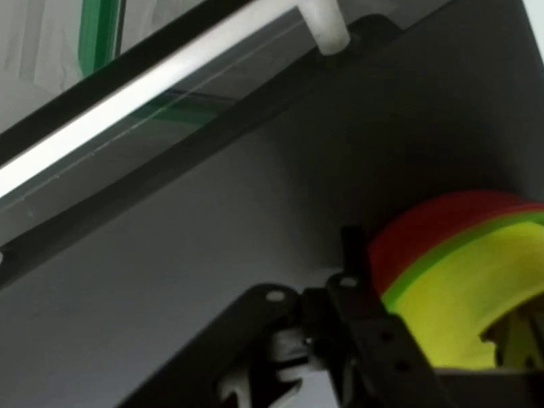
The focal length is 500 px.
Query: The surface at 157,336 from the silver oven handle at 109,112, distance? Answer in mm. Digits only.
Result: 93
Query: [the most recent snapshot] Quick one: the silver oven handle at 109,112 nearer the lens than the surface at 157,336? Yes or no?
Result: yes
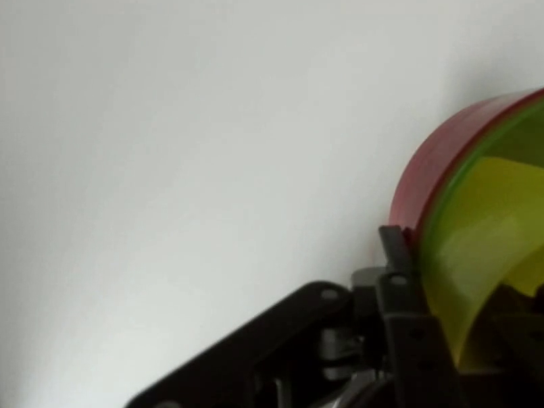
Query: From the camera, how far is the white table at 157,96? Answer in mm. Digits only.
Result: 324
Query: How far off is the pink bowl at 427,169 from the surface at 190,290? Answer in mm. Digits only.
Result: 256
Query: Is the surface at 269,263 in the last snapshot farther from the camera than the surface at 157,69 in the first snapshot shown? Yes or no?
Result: yes
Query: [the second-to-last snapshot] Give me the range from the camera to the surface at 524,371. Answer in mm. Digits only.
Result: 92
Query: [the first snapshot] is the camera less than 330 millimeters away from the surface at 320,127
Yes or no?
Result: yes
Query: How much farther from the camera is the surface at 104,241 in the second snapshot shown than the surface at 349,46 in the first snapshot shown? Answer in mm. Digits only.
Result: 164
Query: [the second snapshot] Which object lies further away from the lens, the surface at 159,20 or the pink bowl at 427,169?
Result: surface at 159,20
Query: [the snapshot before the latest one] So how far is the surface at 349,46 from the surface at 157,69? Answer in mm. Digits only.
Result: 69
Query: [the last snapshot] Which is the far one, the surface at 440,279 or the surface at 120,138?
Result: surface at 120,138
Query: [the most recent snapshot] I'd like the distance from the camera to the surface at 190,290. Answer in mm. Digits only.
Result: 379
